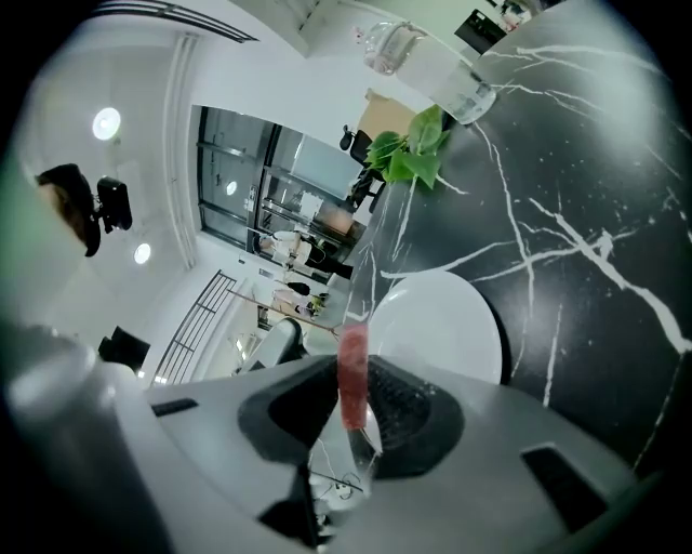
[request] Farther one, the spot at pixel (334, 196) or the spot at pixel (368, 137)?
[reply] the spot at pixel (334, 196)
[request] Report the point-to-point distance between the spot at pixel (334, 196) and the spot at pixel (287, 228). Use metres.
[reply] roughly 1.45 m
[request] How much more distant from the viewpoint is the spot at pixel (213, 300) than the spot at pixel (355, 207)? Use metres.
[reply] roughly 1.02 m
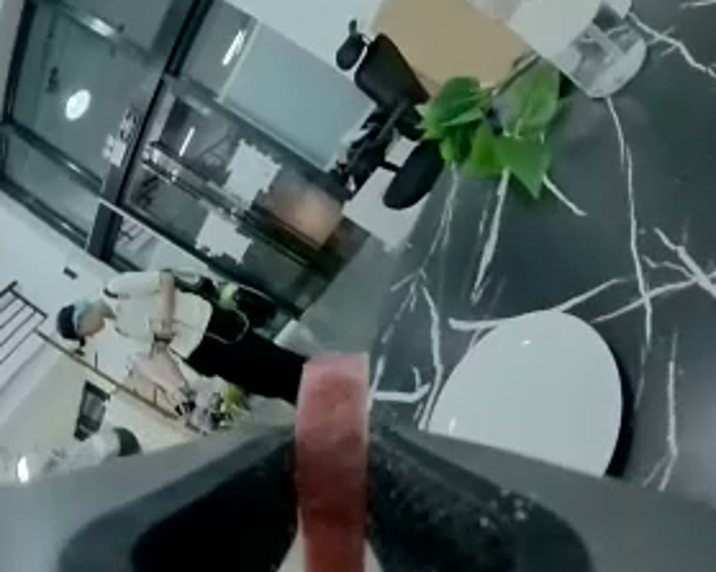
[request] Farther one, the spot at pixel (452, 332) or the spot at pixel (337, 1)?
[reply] the spot at pixel (337, 1)
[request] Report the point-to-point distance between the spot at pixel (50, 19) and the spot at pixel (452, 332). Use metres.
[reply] roughly 4.84 m
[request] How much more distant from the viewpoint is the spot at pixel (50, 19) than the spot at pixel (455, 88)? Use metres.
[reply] roughly 2.17 m
